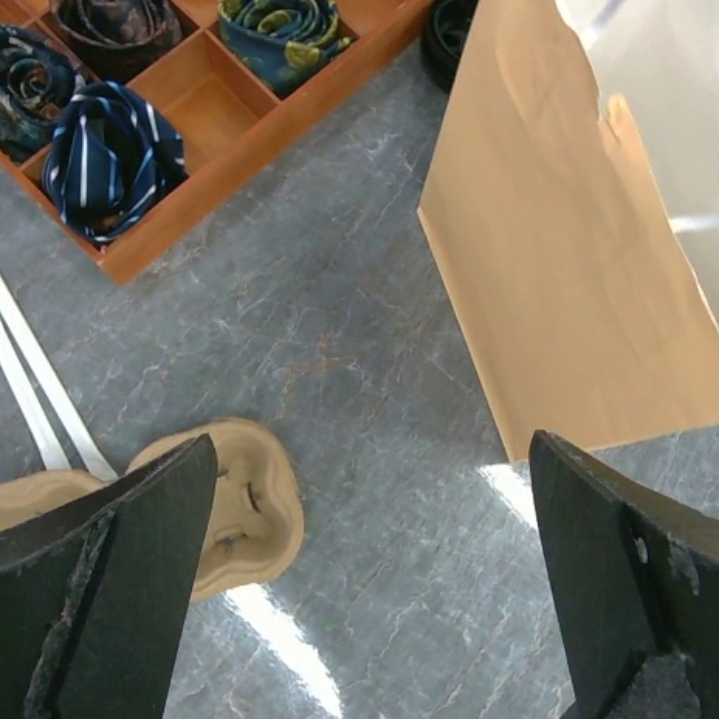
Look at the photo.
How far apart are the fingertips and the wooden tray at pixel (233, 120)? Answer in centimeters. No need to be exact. It's 41 centimeters.
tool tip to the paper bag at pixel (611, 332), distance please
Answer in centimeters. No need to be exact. The gap is 15 centimeters.
